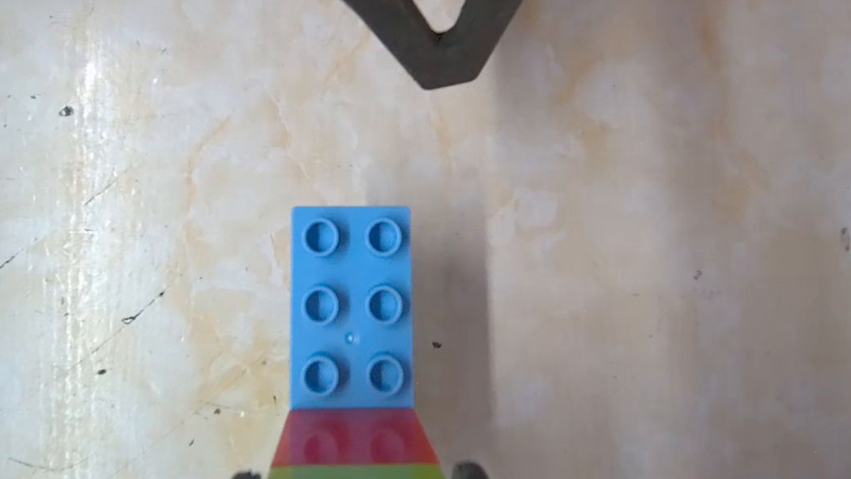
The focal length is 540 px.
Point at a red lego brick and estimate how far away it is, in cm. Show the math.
Pixel: (344, 438)
Edge pixels: (281, 438), (426, 435)
Size in pixels = √((426 - 281)² + (438 - 435)²) = 145 px
Real size ≈ 3.0 cm
Depth = focal length · real size / size in pixels = 540 · 3.0 / 145 = 11.2 cm
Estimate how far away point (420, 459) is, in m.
0.100
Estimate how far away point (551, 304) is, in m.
0.199
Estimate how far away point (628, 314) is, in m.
0.199
